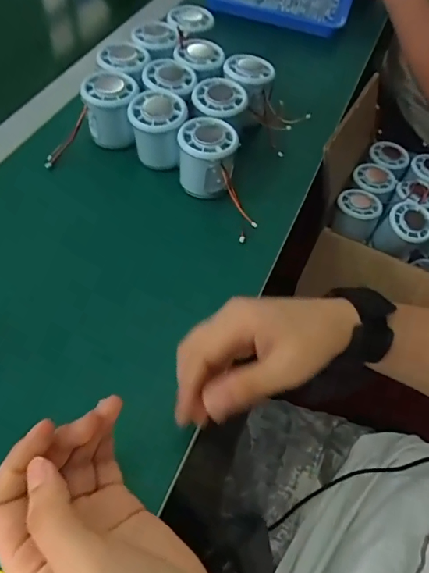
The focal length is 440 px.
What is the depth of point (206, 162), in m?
0.411
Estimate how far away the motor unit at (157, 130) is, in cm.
45.9
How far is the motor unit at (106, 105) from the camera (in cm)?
47.7
